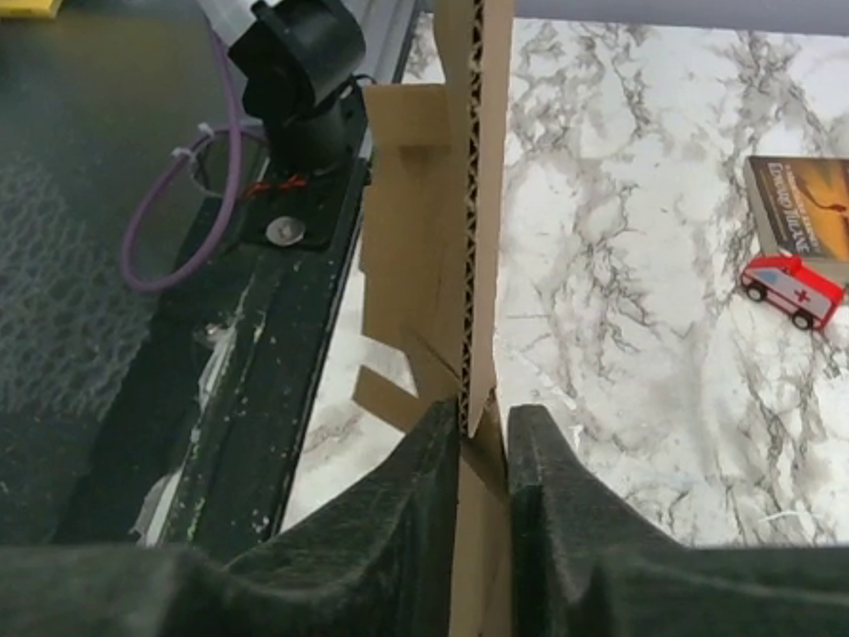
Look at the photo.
tcp to the small red toy car along the approach axis, how far
Answer:
26.7 cm
How far do I shift left or right to line up with the small red toy car?
Answer:
right 20.9 cm
